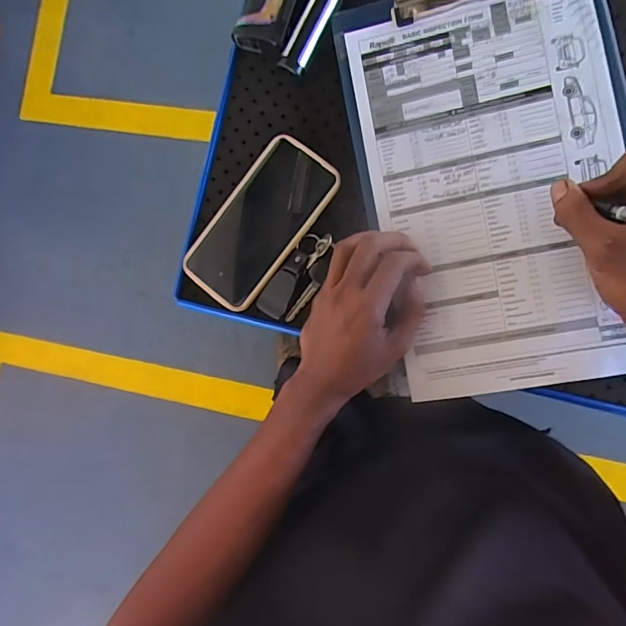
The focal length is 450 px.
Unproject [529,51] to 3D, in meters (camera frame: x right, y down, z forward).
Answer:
(0.190, -0.229, 0.395)

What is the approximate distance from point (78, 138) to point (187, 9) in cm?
60.4

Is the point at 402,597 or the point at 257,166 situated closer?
the point at 402,597

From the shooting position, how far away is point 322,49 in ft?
1.440

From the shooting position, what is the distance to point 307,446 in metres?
0.379

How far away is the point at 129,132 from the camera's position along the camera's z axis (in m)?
1.600

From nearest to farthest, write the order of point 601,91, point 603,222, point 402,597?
1. point 402,597
2. point 603,222
3. point 601,91

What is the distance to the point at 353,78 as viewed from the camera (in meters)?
0.423

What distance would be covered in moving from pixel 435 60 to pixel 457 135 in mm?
72

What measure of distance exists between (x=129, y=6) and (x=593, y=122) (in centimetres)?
185.7

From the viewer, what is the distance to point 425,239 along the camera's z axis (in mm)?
406

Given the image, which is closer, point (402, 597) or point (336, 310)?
point (402, 597)

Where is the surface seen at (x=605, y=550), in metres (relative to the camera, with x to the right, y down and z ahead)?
(0.216, 0.175, 0.332)

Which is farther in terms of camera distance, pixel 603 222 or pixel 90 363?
pixel 90 363

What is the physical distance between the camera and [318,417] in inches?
15.08

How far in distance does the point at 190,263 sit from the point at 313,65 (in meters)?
0.230

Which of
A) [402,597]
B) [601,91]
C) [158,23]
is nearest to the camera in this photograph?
[402,597]

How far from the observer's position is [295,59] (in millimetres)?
429

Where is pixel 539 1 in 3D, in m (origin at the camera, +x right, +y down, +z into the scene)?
(0.199, -0.273, 0.395)

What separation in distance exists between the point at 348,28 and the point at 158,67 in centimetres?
148.2

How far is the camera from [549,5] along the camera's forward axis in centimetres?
39.3

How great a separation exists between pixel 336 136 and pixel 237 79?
0.122 metres

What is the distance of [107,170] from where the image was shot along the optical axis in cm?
159.9
